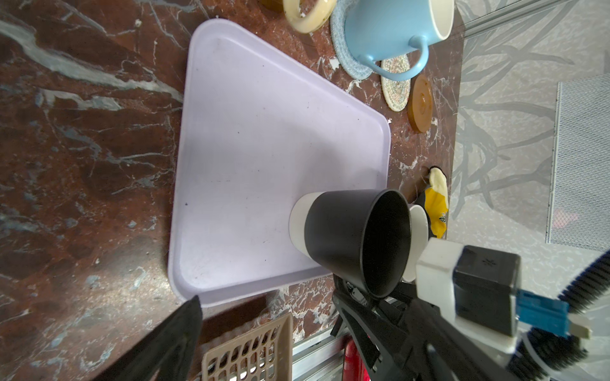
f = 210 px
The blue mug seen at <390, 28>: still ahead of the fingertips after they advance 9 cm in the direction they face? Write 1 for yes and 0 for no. 1
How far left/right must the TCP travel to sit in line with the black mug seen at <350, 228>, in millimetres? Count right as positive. 40
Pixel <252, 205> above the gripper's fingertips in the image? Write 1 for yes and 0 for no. 1
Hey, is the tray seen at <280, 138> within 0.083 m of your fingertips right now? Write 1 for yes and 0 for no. 0
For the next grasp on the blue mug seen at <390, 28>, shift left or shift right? right
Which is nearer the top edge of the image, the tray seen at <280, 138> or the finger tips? the tray seen at <280, 138>
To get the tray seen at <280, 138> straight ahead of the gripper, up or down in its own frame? up
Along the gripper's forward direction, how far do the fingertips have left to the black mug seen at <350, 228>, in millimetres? 81
